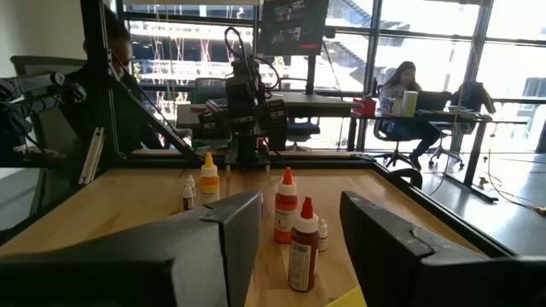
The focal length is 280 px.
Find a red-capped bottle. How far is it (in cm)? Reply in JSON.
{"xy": [285, 197], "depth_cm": 41.8}
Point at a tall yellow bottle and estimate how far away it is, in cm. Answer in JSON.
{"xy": [209, 179], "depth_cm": 47.8}
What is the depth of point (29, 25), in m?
2.280
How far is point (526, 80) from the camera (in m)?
3.884
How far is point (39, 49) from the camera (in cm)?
236.2
